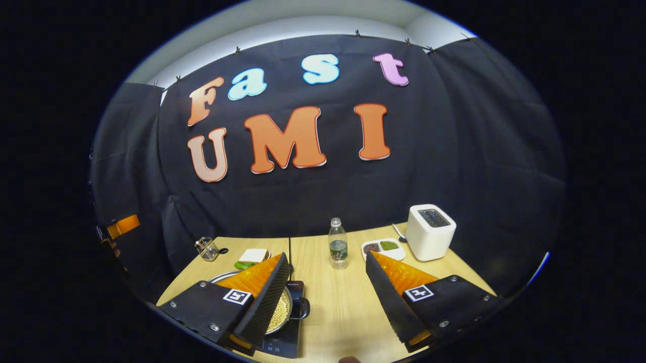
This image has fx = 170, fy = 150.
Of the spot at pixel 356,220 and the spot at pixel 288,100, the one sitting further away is the spot at pixel 356,220.
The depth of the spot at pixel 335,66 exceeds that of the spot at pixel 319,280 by 4.6 inches.
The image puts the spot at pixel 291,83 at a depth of 21.2 inches.
